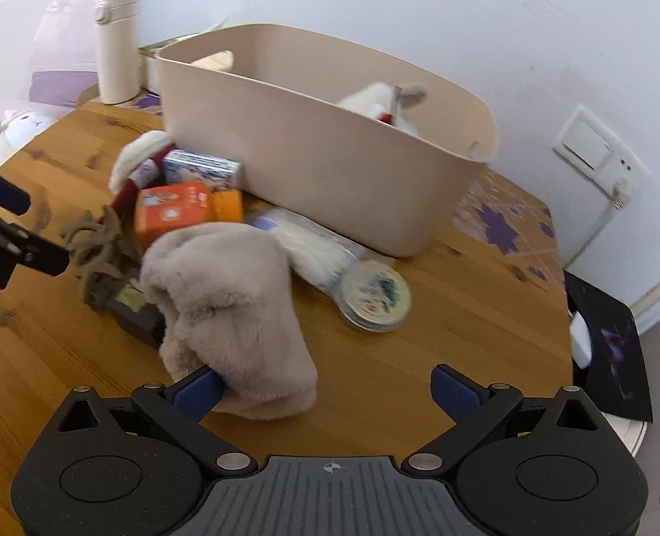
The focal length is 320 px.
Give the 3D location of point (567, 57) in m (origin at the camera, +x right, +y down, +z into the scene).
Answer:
(0.312, -0.292, 0.273)

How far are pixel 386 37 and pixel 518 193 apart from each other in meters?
0.30

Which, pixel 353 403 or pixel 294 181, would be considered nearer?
pixel 353 403

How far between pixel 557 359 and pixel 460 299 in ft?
0.42

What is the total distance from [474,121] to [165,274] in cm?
31.8

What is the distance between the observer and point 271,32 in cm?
31.3

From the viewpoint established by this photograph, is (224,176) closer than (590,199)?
Yes

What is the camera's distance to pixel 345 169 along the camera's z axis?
21.0cm

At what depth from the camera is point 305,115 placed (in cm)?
18.6

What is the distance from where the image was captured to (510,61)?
0.32 meters

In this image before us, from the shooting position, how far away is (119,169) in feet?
0.71

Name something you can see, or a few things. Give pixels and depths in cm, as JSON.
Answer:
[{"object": "fluffy pink hat", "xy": [229, 308], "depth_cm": 12.9}, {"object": "round lidded tin", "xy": [372, 295], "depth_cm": 21.9}, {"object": "beige bin", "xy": [316, 160], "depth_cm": 21.3}, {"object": "orange bottle", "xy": [176, 207], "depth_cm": 20.7}]

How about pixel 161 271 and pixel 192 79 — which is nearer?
pixel 161 271

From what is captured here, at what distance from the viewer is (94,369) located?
160 millimetres

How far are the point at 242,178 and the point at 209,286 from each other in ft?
0.51

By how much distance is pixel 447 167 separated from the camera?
18.0cm

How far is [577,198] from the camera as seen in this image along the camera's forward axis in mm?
404

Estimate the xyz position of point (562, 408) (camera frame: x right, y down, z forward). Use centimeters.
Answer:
(6.3, 3.7, 6.4)
